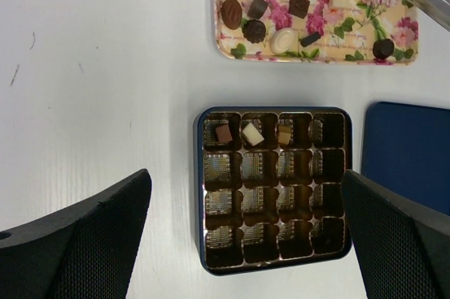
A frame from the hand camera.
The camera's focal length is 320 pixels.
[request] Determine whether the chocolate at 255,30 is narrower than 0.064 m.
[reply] yep
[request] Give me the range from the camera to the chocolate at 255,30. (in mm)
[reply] 394 mm
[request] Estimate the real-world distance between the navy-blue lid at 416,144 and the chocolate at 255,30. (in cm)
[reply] 29 cm
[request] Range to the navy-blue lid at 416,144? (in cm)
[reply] 47 cm
